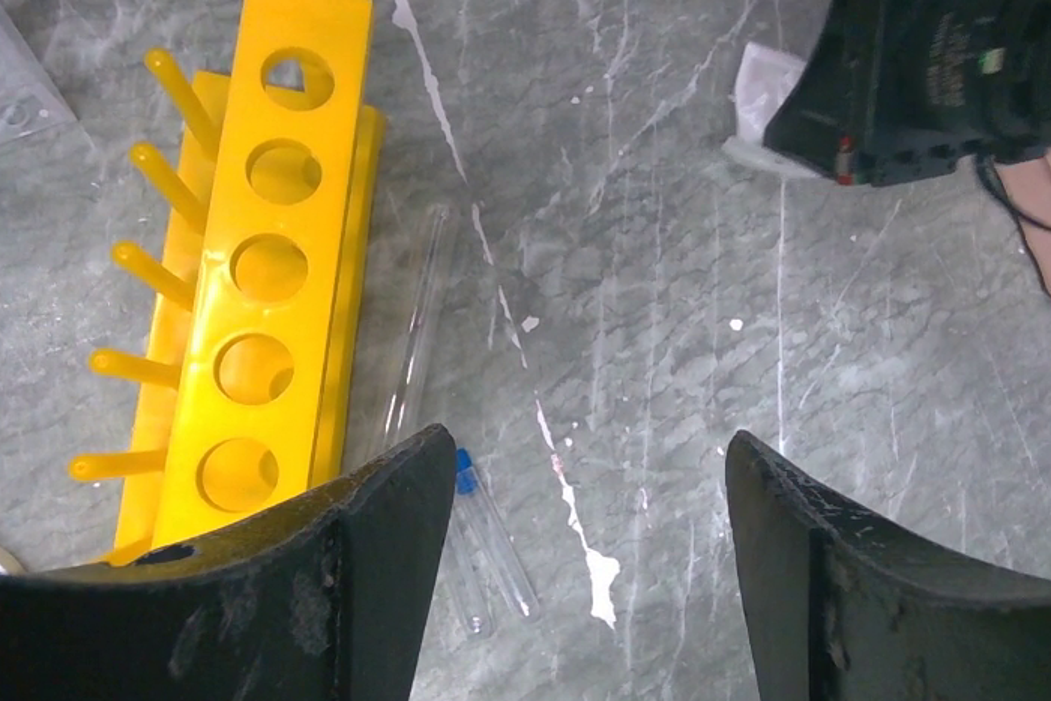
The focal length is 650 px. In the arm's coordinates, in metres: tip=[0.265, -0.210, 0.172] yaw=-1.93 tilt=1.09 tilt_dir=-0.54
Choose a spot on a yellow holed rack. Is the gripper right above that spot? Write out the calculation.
Yellow holed rack: pixel (243, 368)
Spot straight below the gripper: (489, 458)
Error right in the picture ~ -0.088 m
Error up in the picture ~ 0.022 m
Picture right, in the arm's axes = (cos(yaw), sin(yaw)) = (cos(-1.93), sin(-1.93)) = (-0.352, -0.936)
Picture up, in the arm's axes = (-sin(yaw), cos(yaw)) = (0.936, -0.352)
Move = error right * picture right + error up * picture up = -0.088 * (-0.352, -0.936) + 0.022 * (0.936, -0.352) = (0.052, 0.075) m
New position = tip + move = (0.265, -0.210) + (0.052, 0.075) = (0.317, -0.135) m
Distance to move = sqrt(0.052**2 + 0.075**2) = 0.091 m
Lined up (within 0.02 m)? 0.091 >= 0.02, so no
